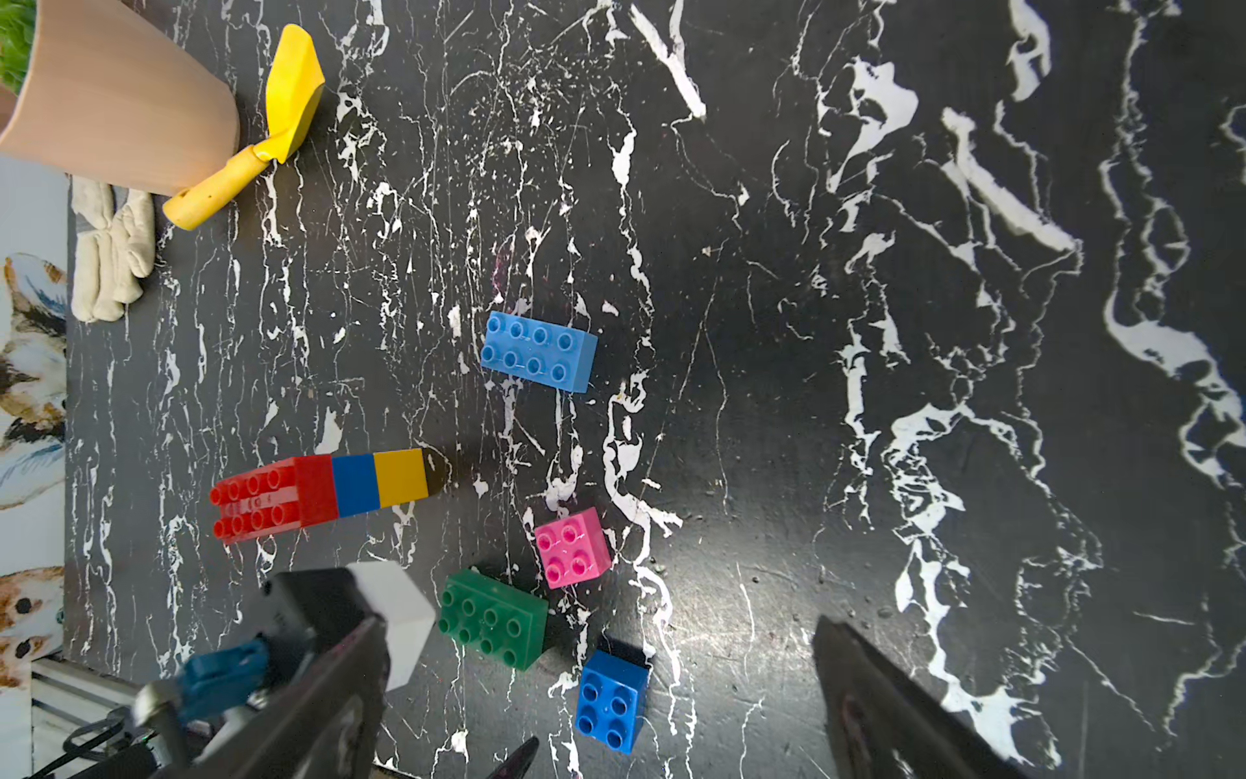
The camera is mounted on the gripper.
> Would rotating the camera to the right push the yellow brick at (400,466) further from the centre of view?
yes
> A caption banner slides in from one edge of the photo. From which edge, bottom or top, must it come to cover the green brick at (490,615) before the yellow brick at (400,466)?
bottom
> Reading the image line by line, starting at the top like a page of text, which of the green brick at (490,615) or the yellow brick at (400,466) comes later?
the green brick
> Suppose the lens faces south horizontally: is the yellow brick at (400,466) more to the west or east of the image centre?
east
